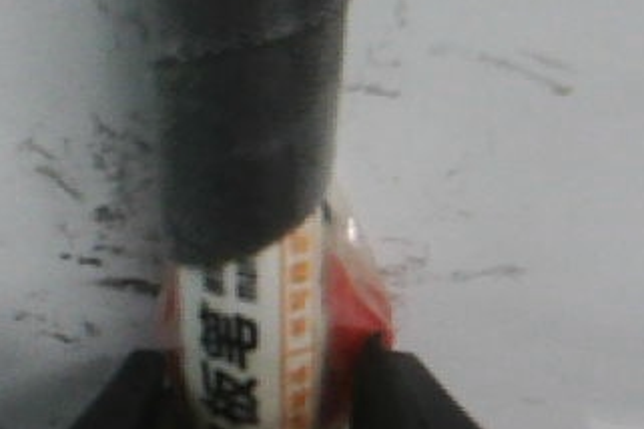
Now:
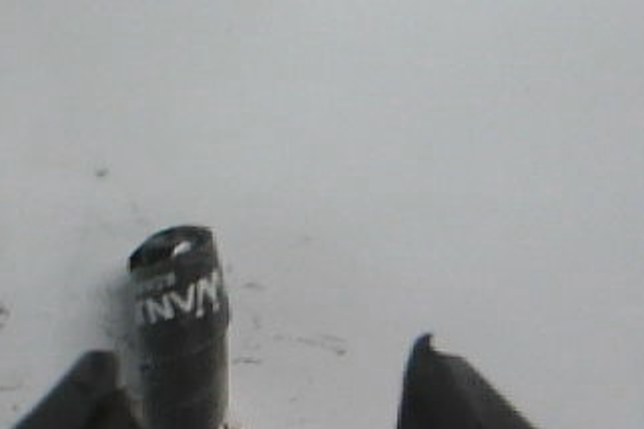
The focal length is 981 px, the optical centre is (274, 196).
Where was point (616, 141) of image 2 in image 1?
out of view
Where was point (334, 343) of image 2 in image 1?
[550, 69]
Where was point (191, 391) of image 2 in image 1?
[264, 127]
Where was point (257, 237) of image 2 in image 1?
out of view
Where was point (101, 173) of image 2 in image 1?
out of view
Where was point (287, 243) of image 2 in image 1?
out of view
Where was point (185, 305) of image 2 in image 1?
out of view
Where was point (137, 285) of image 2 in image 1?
out of view
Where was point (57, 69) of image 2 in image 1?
out of view
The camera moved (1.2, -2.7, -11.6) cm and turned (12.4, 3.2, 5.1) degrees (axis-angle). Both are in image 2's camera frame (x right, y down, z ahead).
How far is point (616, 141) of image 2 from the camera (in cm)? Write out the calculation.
In image 1: out of view, so can't triangulate
Depth ≈ 22.7 cm
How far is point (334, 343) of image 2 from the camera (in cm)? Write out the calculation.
In image 1: (550, 69)
Lens distortion: small
Without the rotation = (550, 69) rotated by (-12.4, -3.2, -5.1) degrees = (487, 261)
Shift in x = 487 - 334 = 153 px
Pixels from centre = 487 - 274 = 213 px
Depth = (focal length × move right - pixels from centre × move ahead) / shift = (981 × 1.2 - 213 × (-11.6)) / 153 = (1177.2 - (-2470.8)) / 153 = 3648 / 153 = 23.8 cm
